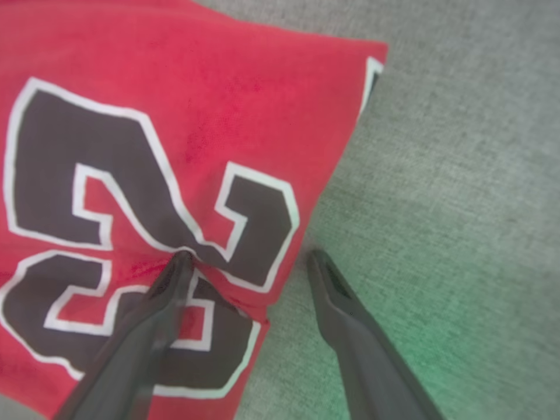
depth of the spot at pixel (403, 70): 3.6 in
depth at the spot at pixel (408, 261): 3.7 in
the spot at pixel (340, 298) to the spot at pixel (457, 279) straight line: 1.5 in
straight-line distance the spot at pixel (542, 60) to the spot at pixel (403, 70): 1.6 in
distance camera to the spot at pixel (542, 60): 3.5 in
